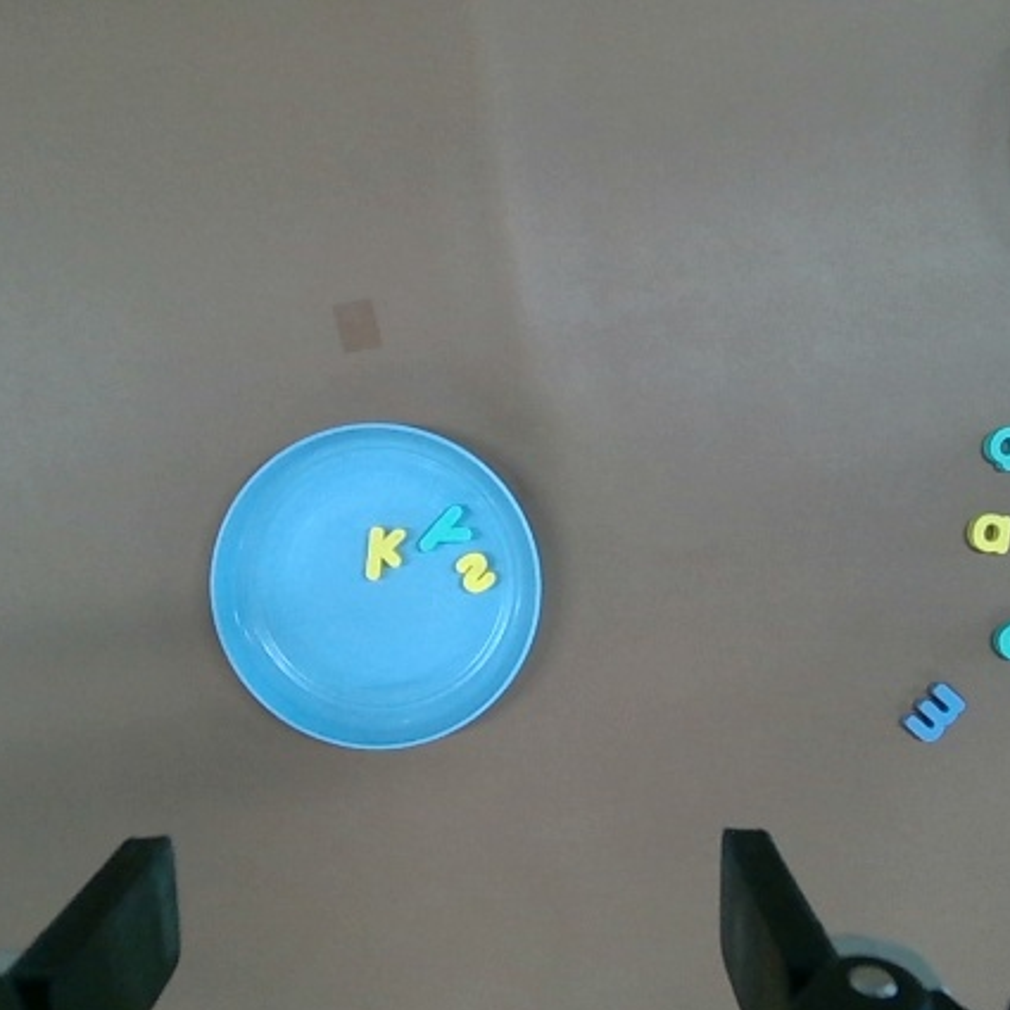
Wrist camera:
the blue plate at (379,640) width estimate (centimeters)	19.7
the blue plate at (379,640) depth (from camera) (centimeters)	57.3
